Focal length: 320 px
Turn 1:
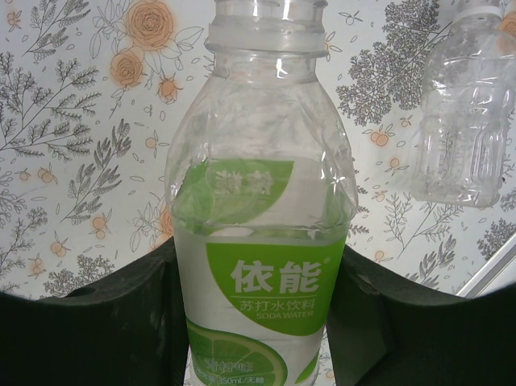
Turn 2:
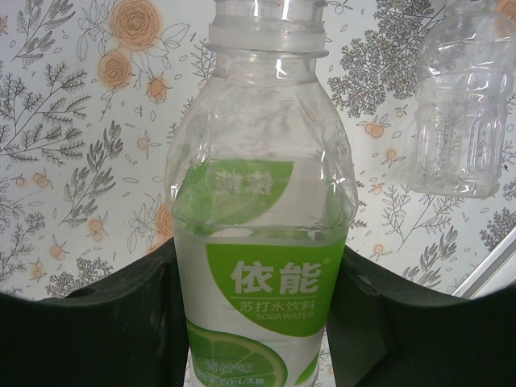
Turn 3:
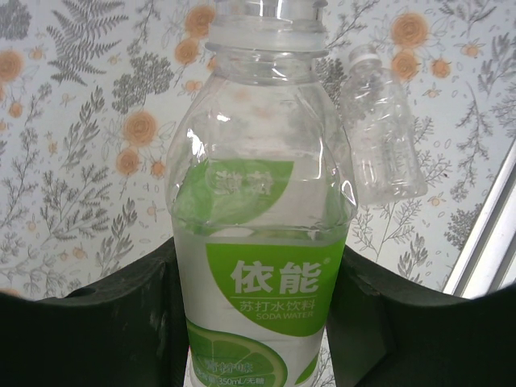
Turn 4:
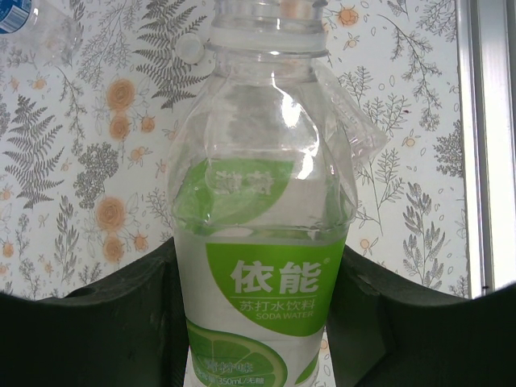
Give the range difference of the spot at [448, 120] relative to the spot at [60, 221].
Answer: -10.0 cm.
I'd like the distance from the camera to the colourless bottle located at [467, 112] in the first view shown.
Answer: 27.3 cm.
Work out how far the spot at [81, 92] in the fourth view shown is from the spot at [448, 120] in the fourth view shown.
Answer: 42.5 cm.
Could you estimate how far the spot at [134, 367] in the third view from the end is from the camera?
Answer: 7.4 cm.
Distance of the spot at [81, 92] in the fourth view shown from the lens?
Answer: 40.3 cm.
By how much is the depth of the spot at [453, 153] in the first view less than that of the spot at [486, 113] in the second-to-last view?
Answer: 5.5 cm.
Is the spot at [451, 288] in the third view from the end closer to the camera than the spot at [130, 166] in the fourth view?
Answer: Yes.
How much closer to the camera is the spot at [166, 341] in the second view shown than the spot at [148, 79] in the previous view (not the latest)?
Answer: 27.8 cm.
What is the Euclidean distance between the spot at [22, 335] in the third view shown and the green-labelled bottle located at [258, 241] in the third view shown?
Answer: 5.4 cm.
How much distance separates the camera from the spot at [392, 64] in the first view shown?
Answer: 27.2 cm.
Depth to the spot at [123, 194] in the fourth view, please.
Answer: 37.6 cm.
